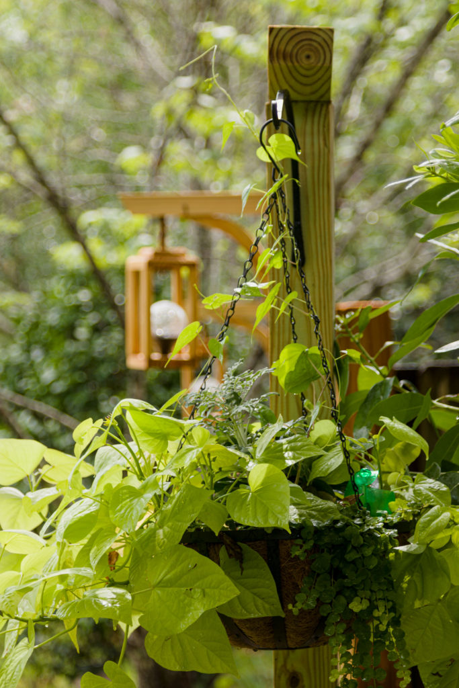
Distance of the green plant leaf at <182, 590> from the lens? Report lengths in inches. roughly 44.5 in
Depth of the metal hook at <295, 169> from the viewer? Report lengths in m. roughly 1.408 m
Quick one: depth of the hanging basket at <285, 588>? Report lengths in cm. roughly 121.6 cm
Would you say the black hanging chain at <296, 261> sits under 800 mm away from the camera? no
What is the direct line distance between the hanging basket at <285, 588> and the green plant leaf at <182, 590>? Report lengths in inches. roughly 5.9 in
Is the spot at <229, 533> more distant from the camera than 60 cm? yes
